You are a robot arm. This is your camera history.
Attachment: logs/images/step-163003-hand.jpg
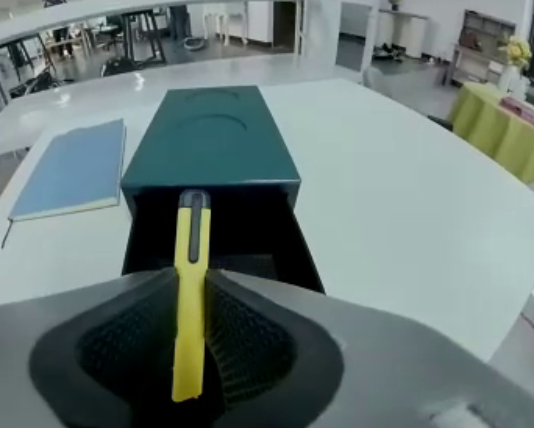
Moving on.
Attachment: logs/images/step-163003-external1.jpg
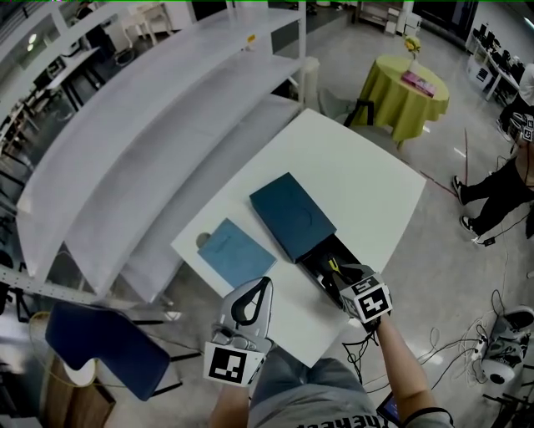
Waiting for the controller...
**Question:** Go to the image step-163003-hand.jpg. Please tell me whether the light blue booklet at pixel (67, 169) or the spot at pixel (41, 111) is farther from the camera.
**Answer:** the spot at pixel (41, 111)

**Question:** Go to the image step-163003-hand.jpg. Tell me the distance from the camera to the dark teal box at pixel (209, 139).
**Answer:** roughly 0.226 m

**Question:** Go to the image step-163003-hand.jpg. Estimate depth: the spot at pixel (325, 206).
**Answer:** roughly 0.284 m

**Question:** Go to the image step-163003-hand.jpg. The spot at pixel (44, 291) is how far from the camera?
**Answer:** roughly 0.152 m

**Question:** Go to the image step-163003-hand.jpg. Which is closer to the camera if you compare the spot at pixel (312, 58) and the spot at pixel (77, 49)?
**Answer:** the spot at pixel (312, 58)

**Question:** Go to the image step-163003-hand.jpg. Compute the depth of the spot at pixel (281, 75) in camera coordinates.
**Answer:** roughly 1.076 m

